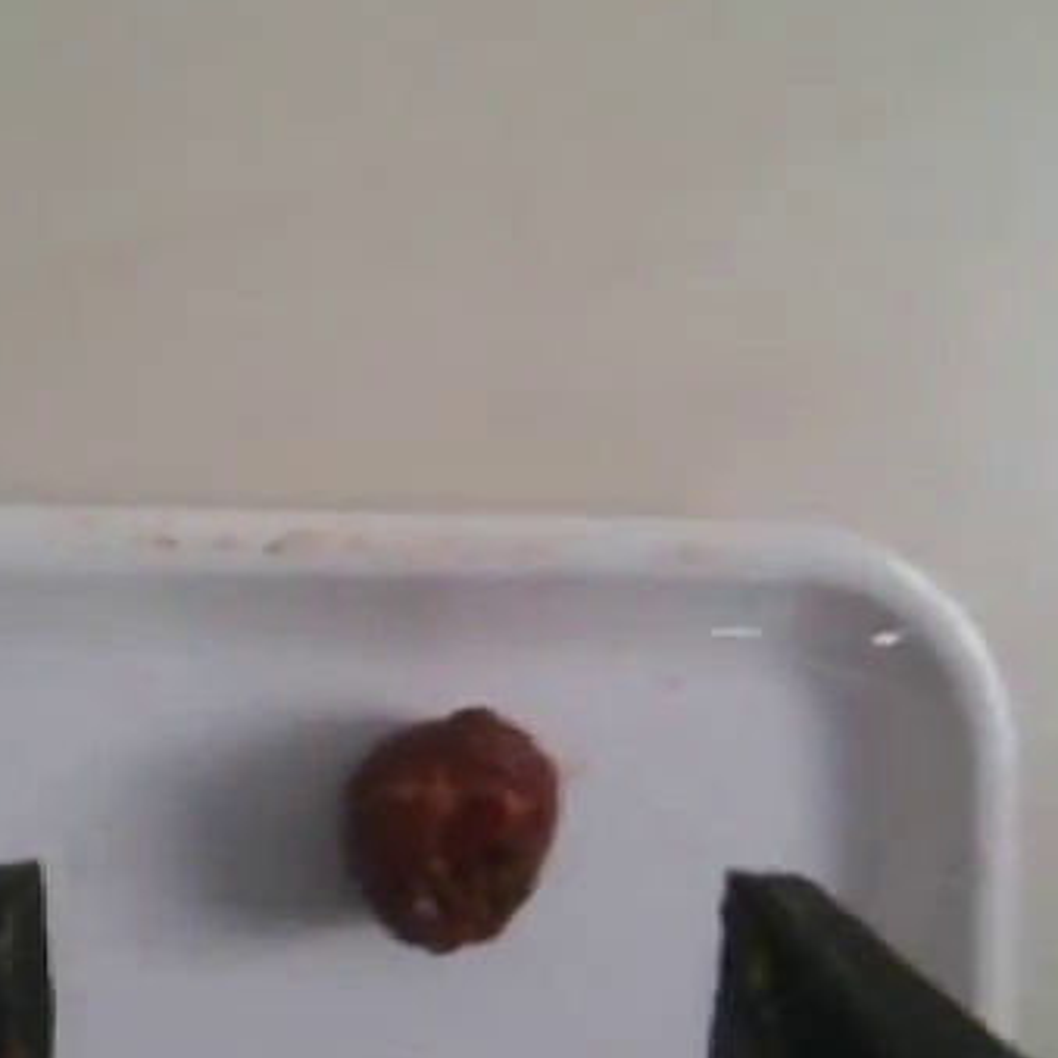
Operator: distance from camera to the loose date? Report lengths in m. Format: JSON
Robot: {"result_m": 0.163}
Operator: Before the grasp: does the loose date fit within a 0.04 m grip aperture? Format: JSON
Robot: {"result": true}
